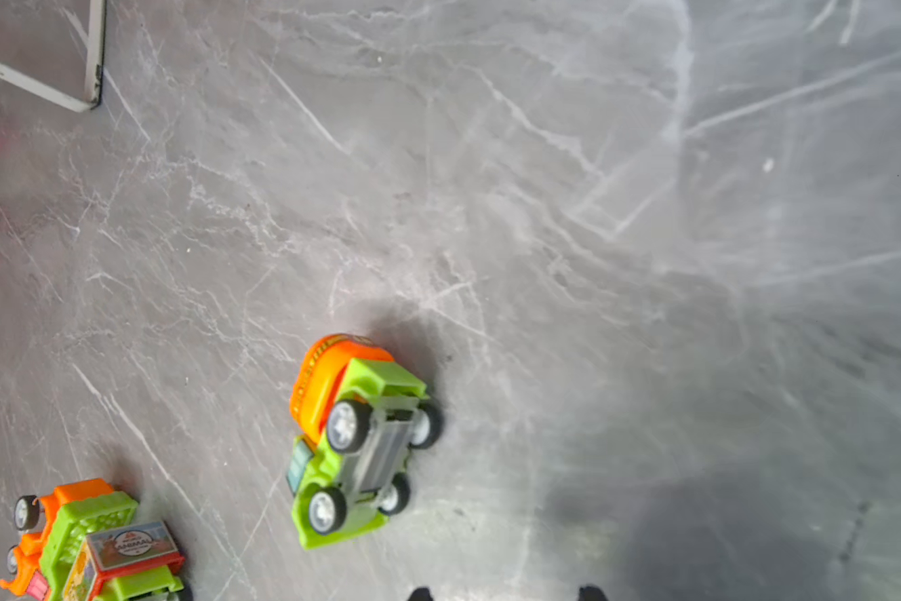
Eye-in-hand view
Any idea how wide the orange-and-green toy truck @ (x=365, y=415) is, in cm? Maybe 3.8 cm.
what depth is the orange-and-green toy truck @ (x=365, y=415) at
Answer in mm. Looks like 115 mm.
